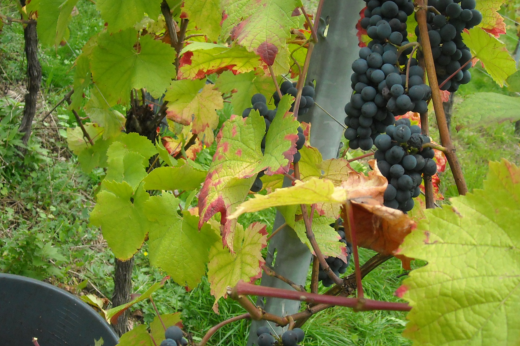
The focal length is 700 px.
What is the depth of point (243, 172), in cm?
59.9
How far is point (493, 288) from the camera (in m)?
0.433
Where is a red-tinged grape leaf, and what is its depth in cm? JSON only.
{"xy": [482, 281], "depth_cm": 43.6}
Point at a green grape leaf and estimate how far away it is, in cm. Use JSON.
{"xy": [245, 161], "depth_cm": 60.7}
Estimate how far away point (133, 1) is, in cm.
76.5
